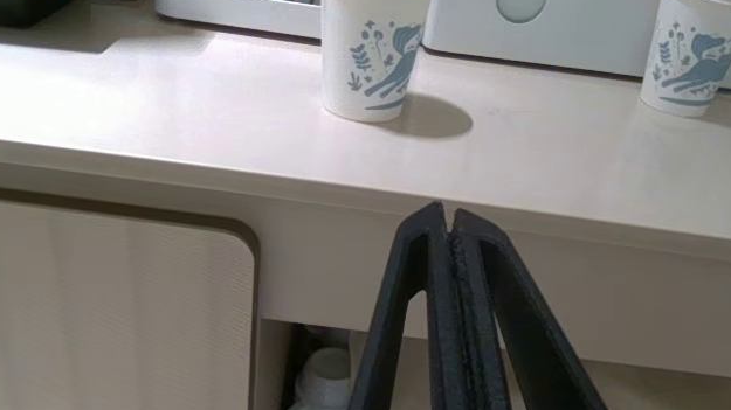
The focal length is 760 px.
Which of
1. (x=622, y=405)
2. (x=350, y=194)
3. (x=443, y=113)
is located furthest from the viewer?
(x=622, y=405)

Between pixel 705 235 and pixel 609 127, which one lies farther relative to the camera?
pixel 609 127

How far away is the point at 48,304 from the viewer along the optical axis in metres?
0.464

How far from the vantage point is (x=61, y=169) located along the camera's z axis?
42.8cm

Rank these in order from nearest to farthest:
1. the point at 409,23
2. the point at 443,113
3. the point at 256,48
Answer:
the point at 409,23
the point at 443,113
the point at 256,48

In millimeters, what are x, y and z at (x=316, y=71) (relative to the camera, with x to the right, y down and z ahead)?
(-34, -95, 562)

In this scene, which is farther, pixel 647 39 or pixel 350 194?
pixel 647 39

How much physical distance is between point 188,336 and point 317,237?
0.346 feet

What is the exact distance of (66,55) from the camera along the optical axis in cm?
53.0

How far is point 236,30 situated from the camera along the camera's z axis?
61.7 cm

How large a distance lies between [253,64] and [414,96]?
0.387ft

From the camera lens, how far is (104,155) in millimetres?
419

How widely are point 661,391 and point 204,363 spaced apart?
1.499 ft

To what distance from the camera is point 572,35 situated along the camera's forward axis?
0.621m

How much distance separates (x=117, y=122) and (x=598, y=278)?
0.294 metres

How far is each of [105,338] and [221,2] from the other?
27.6 centimetres

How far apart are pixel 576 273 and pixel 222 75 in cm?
27.1

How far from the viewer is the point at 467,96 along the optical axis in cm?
55.9

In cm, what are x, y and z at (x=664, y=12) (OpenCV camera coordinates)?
(22.0, -14.1, 56.6)

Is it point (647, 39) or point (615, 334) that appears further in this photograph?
point (647, 39)

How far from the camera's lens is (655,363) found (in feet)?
1.570

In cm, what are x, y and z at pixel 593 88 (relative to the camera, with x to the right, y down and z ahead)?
(18.2, -9.2, 61.2)

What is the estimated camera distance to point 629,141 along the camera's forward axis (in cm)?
52.4
